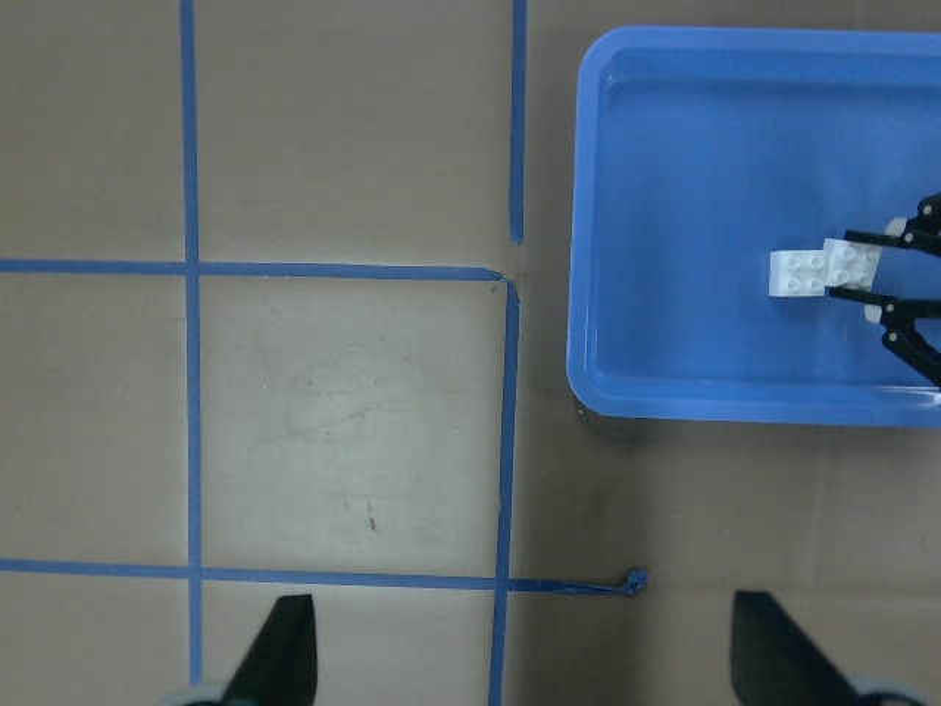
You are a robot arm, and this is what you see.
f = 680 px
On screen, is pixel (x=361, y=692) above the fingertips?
no

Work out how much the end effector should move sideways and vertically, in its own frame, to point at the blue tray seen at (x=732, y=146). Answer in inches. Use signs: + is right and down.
(6.9, -6.8)

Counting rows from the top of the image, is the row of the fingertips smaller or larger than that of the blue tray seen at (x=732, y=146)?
larger

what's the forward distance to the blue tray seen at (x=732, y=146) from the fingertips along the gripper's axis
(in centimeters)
35.0

